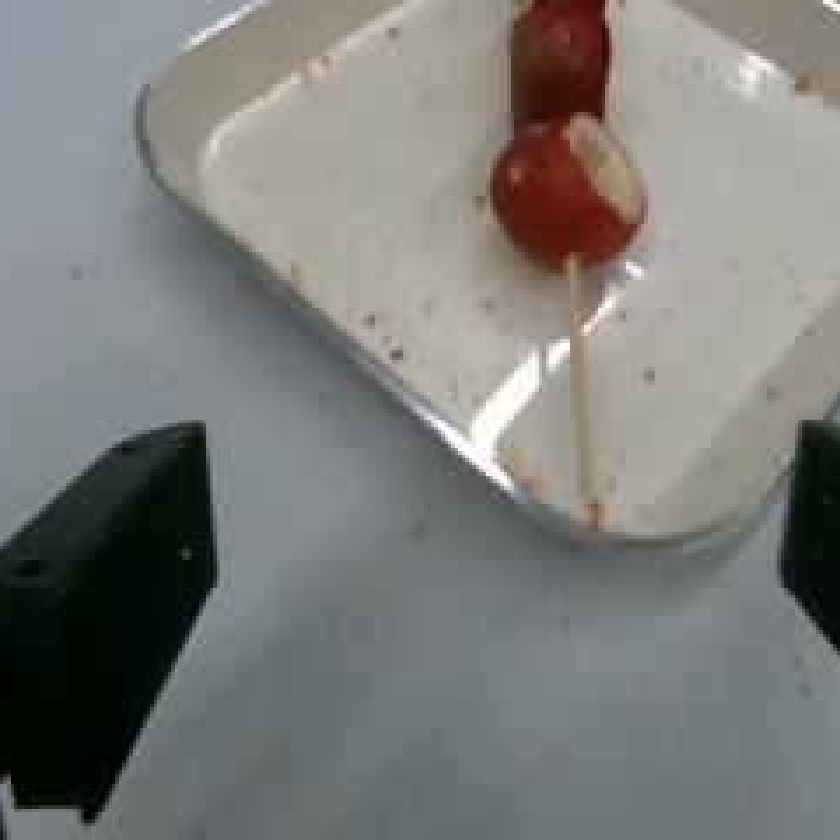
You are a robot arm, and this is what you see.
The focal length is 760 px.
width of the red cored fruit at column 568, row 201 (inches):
1.1
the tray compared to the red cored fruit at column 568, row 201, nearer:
red cored fruit
